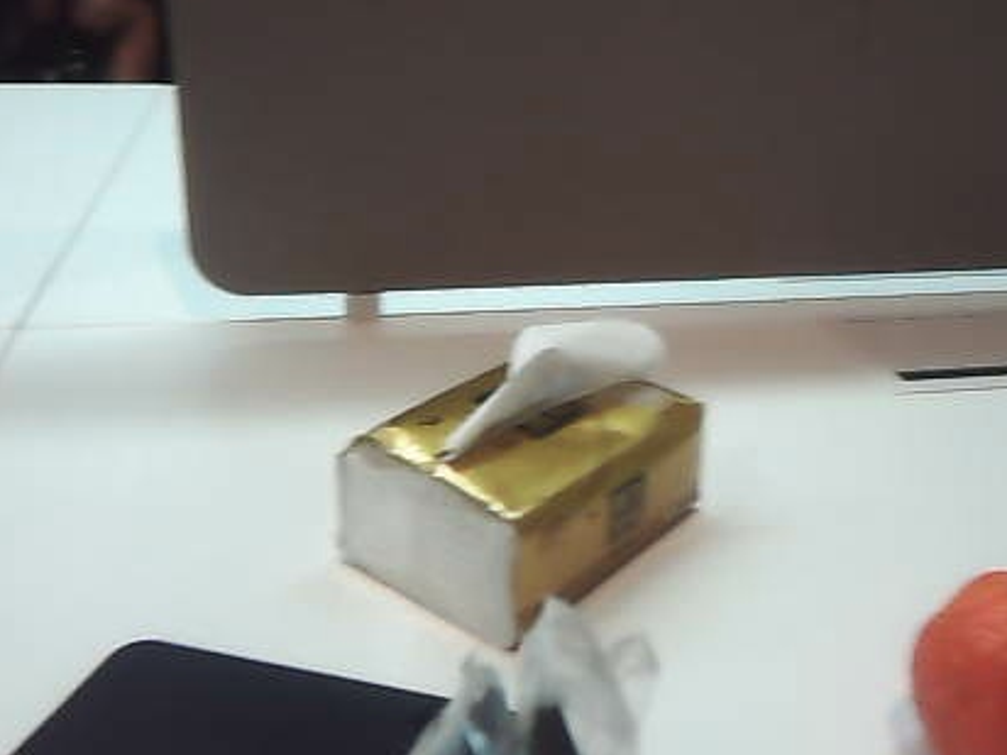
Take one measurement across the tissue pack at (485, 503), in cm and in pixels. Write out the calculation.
Real size: about 14.6 cm
Edge pixels: (380, 581), (650, 383)
Apparent size = sqrt((650 - 380)^2 + (581 - 383)^2) = 335 px
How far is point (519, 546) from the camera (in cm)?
41.3
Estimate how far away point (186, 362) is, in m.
0.645
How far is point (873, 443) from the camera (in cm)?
60.2
